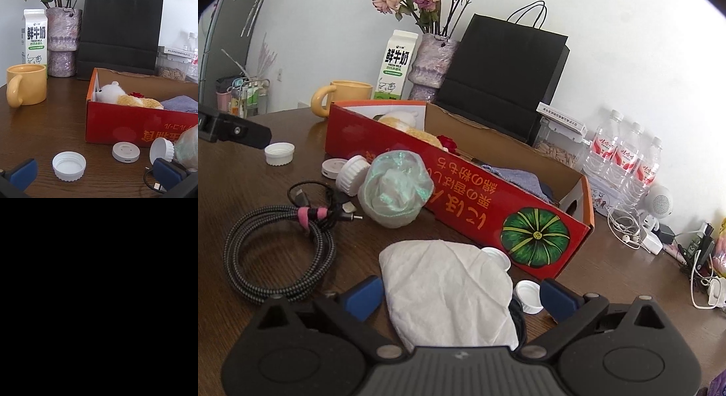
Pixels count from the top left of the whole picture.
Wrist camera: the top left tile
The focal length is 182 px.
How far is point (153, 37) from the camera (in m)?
0.523
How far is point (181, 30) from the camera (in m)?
0.605
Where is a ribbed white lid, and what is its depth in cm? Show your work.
Position in the image: (69, 166)
Opposite edges: (52, 167), (86, 164)
Apparent span = sqrt((86 - 52)**2 + (167 - 164)**2) = 34 px
True span ~ 4.1 cm
Distance = focal length * true span / apparent span = 182 * 4.1 / 34 = 21.9 cm
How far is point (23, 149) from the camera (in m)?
0.253
